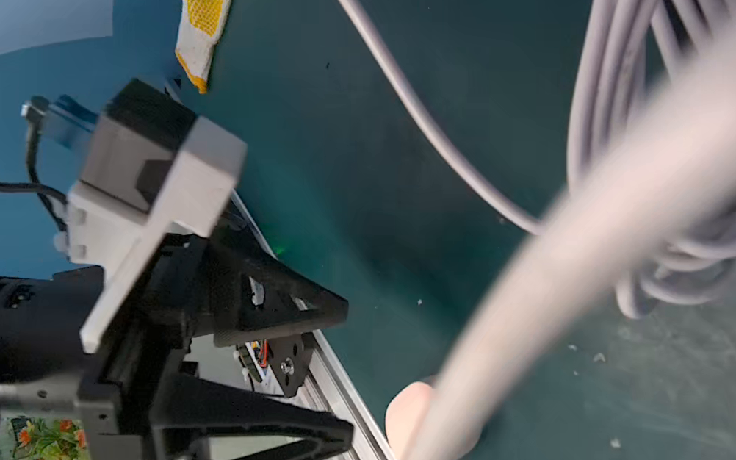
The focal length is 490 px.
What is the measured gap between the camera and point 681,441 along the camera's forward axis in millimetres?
165

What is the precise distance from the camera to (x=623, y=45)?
13.0 cm

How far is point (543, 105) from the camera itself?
0.199 metres

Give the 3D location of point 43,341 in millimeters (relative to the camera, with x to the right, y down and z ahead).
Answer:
(-124, 40, 188)

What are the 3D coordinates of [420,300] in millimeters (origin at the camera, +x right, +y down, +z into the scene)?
(29, 37, 269)

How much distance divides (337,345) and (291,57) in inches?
7.55

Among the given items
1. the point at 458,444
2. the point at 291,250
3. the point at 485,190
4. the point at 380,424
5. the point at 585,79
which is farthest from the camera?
the point at 291,250

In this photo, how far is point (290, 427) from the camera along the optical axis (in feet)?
0.663

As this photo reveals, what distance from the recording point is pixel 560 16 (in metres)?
0.191

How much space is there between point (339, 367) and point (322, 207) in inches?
4.18

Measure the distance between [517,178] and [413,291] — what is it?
0.089 metres

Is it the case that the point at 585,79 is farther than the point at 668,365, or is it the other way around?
the point at 668,365

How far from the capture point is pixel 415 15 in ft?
0.830

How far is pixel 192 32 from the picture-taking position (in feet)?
1.634

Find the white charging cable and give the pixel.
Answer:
[520, 310]

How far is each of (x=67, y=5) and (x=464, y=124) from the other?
0.504m

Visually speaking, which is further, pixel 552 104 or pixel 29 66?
pixel 29 66

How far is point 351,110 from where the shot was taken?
304 mm
